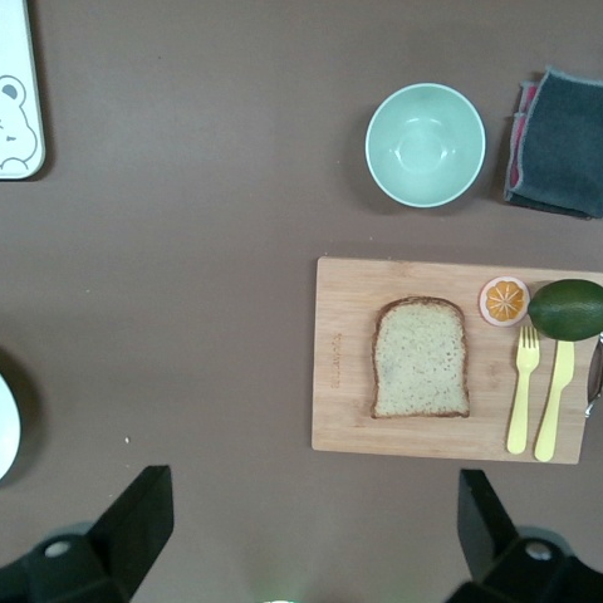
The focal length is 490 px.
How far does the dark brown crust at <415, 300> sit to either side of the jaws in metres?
right 0.09
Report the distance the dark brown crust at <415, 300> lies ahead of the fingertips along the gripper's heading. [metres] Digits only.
0.39
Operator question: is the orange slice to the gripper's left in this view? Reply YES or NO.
NO
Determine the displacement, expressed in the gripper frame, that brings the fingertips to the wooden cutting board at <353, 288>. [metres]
right 0.02 / up 0.03 / forward 0.40
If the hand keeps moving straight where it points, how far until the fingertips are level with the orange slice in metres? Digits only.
0.39
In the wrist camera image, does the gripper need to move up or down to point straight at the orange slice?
up
